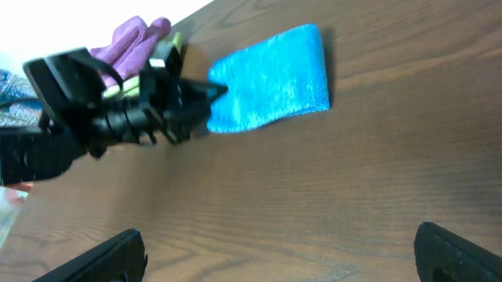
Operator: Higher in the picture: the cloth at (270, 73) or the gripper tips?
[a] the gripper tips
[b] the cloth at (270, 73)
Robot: b
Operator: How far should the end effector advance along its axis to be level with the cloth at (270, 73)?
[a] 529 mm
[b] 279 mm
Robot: b
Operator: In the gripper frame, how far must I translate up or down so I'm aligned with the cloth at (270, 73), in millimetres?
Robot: up: 8 mm
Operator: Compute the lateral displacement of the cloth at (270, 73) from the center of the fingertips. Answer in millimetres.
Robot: left: 5 mm
